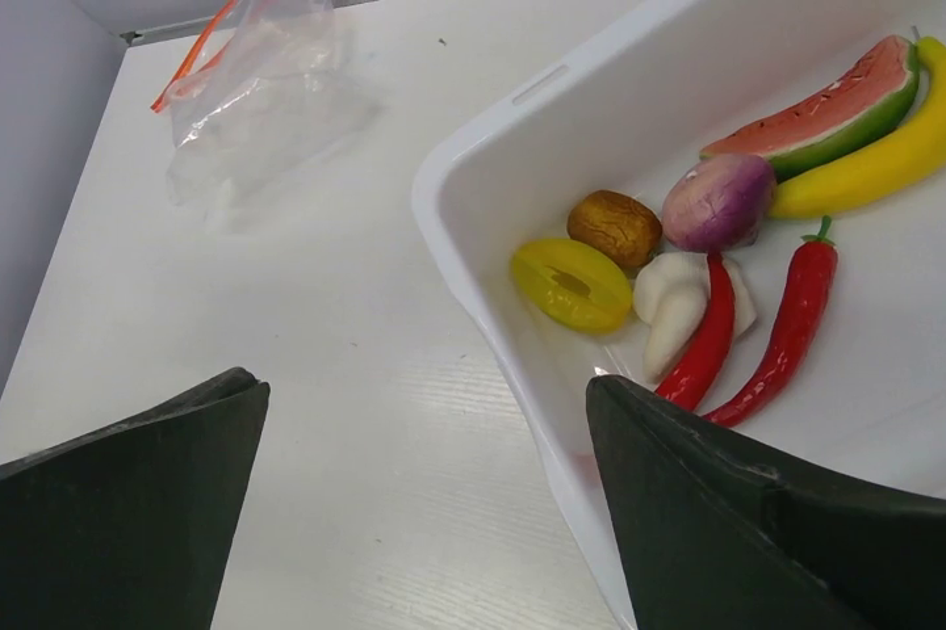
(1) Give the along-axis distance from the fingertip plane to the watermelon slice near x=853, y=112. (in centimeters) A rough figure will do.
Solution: Something like 26 cm.
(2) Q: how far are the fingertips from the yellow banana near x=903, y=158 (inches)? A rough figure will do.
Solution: Approximately 15 in.
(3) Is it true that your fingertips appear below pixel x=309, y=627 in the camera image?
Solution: No.
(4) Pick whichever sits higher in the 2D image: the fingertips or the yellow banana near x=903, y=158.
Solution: The yellow banana near x=903, y=158 is higher in the 2D image.
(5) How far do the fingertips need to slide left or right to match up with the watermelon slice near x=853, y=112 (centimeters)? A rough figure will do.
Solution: Roughly 28 cm to the right.
